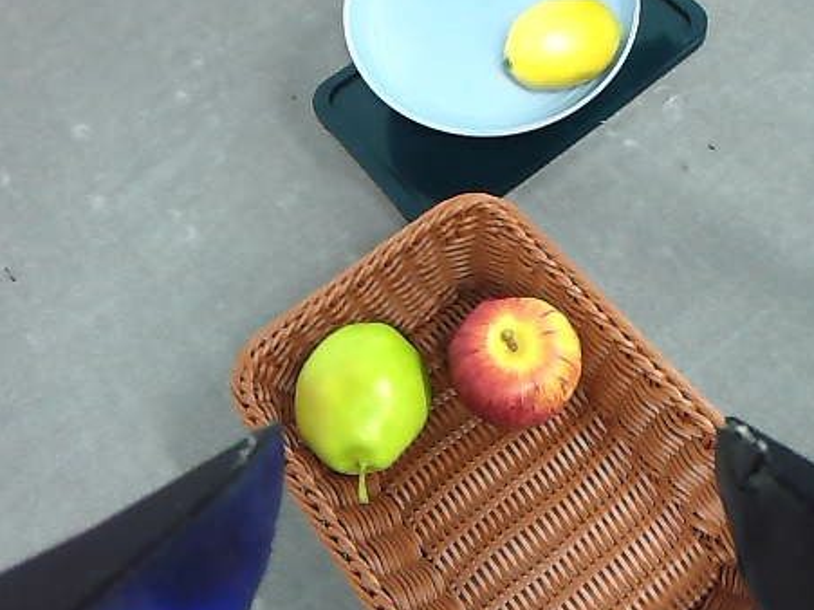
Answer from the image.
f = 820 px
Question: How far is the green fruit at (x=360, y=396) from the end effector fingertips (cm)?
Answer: That's about 31.3 centimetres.

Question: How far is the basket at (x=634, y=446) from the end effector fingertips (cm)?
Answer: That's about 35.7 centimetres.

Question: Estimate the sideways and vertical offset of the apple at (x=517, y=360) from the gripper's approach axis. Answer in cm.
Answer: Aligning the claw with the apple at (x=517, y=360) in the gripper's frame takes 0.8 centimetres to the right and 12.0 centimetres down.

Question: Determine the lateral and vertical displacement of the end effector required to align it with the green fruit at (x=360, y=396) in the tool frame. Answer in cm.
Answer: Go 7.6 centimetres to the left and 13.6 centimetres down.

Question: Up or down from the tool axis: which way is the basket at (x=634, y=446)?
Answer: In the end effector's frame, pointing straight at the basket at (x=634, y=446) requires the gripper to move down.

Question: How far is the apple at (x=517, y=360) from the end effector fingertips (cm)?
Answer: That's about 30.5 centimetres.

